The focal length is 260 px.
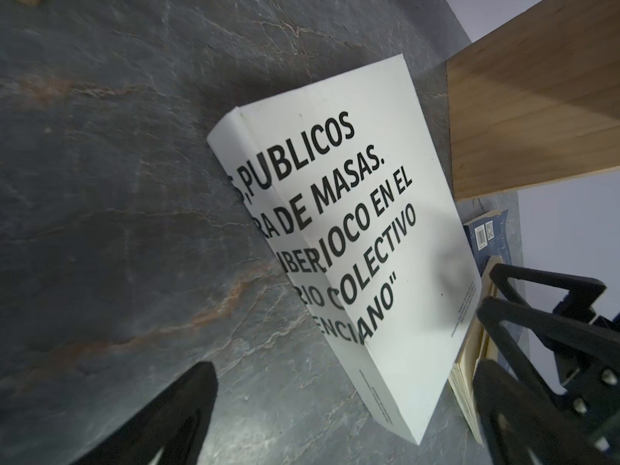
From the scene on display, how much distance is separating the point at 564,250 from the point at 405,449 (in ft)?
1.677

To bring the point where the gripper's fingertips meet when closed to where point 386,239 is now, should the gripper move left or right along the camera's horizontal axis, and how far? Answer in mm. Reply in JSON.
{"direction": "right", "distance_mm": 42}

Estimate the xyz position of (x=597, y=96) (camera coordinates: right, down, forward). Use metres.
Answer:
(0.278, -0.123, 0.220)

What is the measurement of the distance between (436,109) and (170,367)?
367mm

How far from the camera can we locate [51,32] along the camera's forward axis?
0.397ft

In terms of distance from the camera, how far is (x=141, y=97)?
0.137 meters

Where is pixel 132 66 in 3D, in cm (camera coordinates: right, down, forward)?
(-8.4, -7.5, 13.6)

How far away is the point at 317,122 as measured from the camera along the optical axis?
146mm

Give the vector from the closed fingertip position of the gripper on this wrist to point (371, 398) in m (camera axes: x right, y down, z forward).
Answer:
(0.034, 0.060, 0.089)

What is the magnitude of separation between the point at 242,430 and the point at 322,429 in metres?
0.058

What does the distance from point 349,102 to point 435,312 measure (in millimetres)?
156

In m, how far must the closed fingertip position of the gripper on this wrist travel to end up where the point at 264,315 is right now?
0.076

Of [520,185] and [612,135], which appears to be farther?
[520,185]

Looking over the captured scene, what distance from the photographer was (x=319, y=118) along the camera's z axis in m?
0.147

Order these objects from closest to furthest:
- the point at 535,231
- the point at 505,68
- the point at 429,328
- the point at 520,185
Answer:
the point at 429,328, the point at 520,185, the point at 505,68, the point at 535,231

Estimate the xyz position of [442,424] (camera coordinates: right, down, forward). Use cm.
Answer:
(13.9, 18.8, 26.0)

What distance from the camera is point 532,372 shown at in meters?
0.138

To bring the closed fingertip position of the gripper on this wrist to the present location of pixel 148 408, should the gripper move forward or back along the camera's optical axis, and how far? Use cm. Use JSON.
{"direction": "back", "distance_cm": 1.9}

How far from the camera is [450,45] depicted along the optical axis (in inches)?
14.93

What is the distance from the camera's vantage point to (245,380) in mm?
151

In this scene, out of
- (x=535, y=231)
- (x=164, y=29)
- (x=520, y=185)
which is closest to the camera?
(x=164, y=29)

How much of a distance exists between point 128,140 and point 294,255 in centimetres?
9.4

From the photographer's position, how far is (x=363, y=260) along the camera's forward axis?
155 mm

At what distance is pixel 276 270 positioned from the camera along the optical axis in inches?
6.63

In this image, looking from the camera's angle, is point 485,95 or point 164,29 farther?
point 485,95

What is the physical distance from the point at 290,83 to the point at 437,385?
23.4 centimetres
